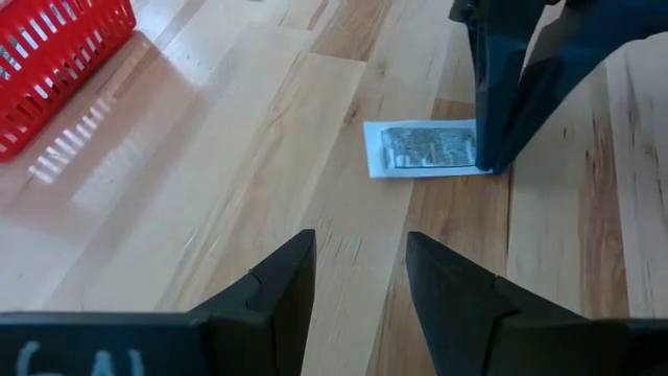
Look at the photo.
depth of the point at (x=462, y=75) The depth is 19.2 cm.
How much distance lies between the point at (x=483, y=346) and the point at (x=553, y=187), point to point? Roughly 11.8 cm in a straight line.
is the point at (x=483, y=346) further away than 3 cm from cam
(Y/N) Y
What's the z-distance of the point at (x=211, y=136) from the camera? Its depth is about 18.1 cm.
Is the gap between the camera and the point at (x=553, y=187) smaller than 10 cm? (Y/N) N
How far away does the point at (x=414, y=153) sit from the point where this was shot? Estimated at 16.6 cm.
